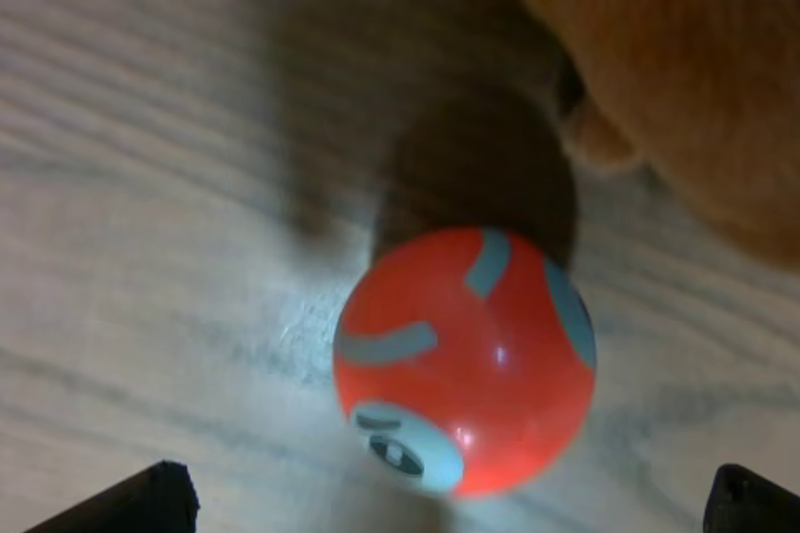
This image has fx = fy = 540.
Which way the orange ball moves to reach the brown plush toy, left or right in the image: right.
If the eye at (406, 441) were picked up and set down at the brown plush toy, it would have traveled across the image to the right.
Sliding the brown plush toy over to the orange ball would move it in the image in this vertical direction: down.
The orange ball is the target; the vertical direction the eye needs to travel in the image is up.
